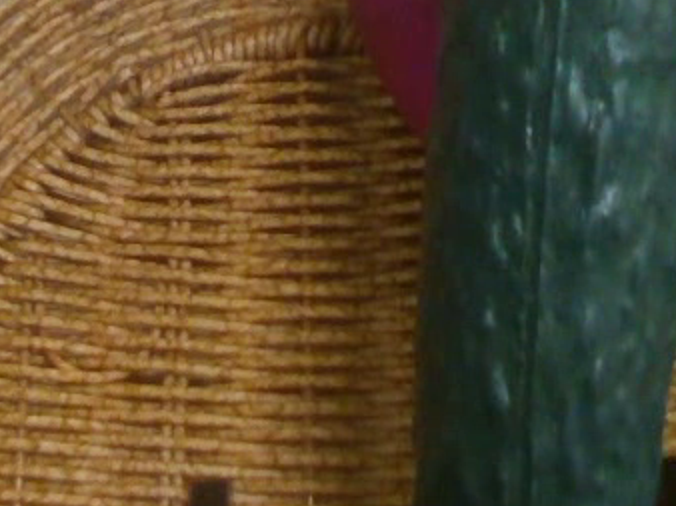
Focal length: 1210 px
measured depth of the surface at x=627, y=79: 7 inches.
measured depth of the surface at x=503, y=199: 7 inches.
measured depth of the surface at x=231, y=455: 10 inches.
